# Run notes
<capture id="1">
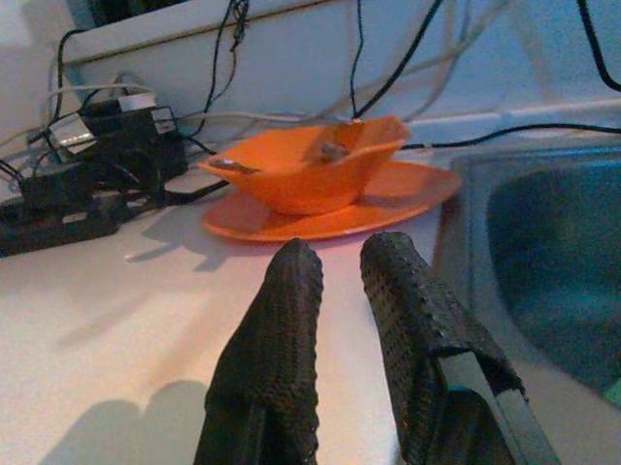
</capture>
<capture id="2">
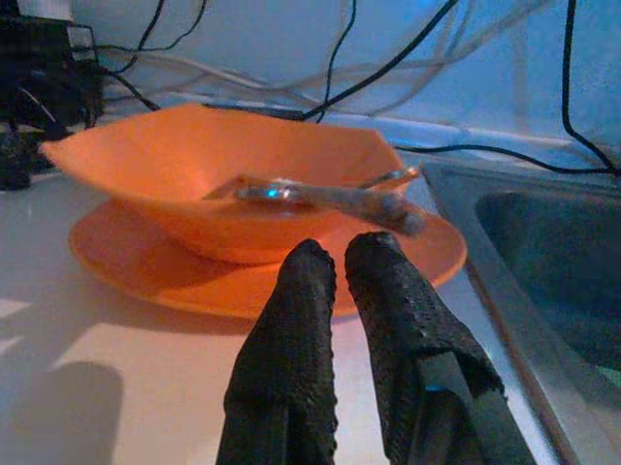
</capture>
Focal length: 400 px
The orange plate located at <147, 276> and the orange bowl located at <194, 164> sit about 11 cm from each other.
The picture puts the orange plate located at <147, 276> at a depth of 19 cm.
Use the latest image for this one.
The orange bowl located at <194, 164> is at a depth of 28 cm.
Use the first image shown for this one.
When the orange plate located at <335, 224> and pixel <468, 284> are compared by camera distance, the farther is the orange plate located at <335, 224>.
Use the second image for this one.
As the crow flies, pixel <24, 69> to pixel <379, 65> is 37 cm.
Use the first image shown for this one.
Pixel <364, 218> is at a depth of 32 cm.
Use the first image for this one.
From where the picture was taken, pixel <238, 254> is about 31 cm away.
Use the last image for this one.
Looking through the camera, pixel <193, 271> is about 21 cm away.
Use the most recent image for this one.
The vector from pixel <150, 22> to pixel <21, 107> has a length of 18 cm.
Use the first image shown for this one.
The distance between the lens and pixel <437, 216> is 31 cm.
